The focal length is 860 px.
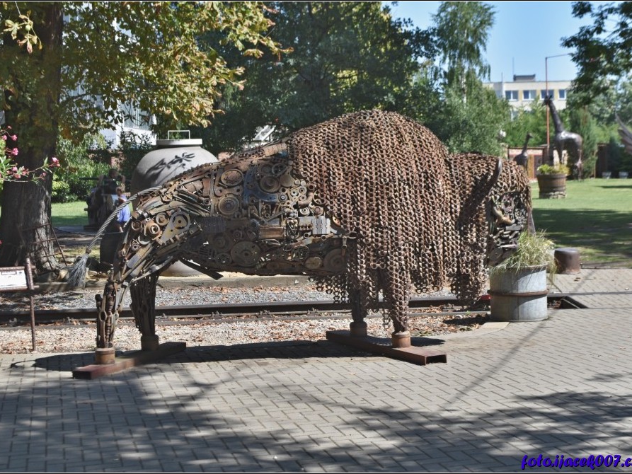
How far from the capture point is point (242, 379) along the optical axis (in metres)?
8.63

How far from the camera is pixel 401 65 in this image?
976 inches

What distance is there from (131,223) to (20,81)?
583 centimetres

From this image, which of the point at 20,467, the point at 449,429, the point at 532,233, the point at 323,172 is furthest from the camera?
the point at 532,233

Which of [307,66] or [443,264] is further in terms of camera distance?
[307,66]

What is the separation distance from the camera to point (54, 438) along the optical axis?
651 cm

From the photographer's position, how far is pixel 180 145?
642 inches

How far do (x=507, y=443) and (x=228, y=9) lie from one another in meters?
9.78

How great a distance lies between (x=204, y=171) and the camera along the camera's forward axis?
354 inches

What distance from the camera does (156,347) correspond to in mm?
9501

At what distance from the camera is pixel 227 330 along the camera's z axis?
452 inches

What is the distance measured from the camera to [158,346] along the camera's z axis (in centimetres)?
955

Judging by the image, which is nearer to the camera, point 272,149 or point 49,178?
point 272,149

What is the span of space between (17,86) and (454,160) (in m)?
7.86

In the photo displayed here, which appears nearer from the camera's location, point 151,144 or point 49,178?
point 49,178

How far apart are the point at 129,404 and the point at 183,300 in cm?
625

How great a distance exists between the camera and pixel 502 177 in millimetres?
9546

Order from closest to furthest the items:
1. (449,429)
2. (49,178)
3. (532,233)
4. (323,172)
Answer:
(449,429) → (323,172) → (532,233) → (49,178)

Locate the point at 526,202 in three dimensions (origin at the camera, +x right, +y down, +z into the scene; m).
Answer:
(2.42, -0.39, 9.83)

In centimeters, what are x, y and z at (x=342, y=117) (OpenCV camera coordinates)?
(29, -132, 947)

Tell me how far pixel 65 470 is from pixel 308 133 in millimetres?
4531

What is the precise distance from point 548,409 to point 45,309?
773 centimetres

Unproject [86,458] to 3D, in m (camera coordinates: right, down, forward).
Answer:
(-1.62, 1.57, 6.07)
